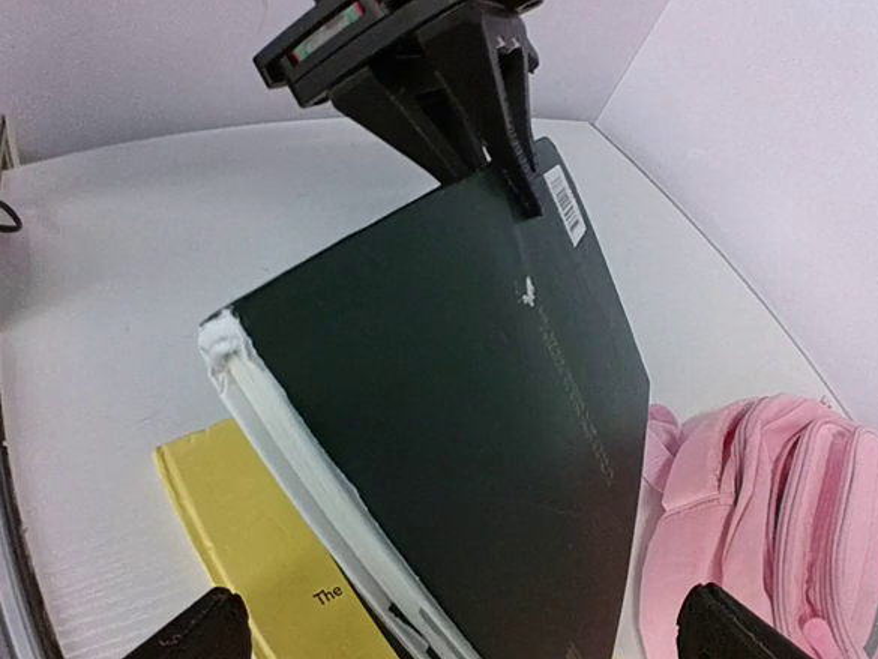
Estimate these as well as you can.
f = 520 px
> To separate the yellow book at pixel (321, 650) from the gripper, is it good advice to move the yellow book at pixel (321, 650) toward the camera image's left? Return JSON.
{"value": "yes"}
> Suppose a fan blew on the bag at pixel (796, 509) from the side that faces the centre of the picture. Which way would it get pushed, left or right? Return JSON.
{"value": "right"}
